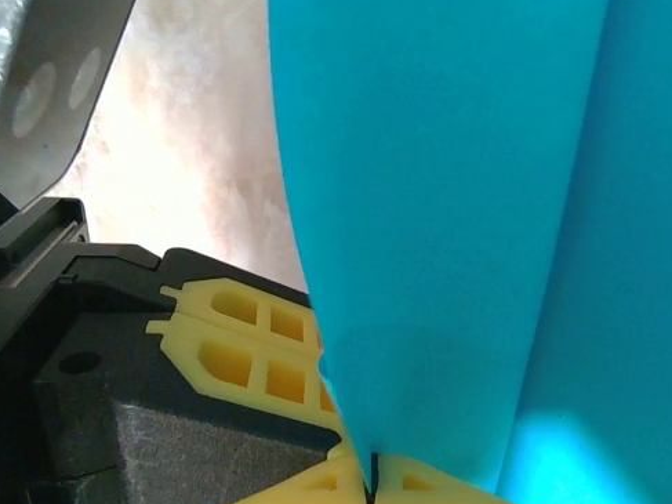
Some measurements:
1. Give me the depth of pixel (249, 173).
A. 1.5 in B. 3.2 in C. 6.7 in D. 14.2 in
C
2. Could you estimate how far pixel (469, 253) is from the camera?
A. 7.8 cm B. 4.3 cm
A
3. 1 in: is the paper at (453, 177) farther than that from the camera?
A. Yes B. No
A
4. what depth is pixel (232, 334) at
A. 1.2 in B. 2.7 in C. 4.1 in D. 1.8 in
C
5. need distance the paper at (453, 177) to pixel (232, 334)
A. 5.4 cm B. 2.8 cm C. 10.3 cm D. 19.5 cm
A
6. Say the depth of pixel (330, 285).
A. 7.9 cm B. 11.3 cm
A
